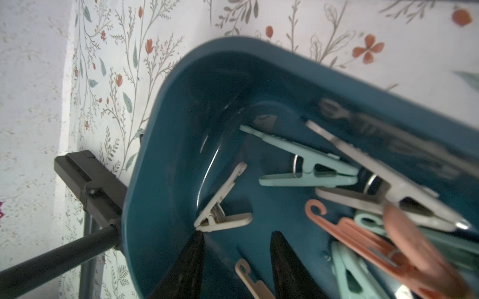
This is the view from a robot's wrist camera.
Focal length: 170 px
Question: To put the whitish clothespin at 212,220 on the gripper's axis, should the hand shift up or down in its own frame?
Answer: down

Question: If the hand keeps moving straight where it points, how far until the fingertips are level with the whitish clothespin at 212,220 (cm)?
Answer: 3.9 centimeters

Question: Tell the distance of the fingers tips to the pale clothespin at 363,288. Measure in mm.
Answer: 73 millimeters

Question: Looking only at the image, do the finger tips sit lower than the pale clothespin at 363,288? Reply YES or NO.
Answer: NO

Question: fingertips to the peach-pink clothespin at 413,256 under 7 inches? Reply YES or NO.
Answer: YES

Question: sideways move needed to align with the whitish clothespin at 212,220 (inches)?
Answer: 0.9 inches left

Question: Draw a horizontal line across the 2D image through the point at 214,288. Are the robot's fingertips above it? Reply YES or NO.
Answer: YES

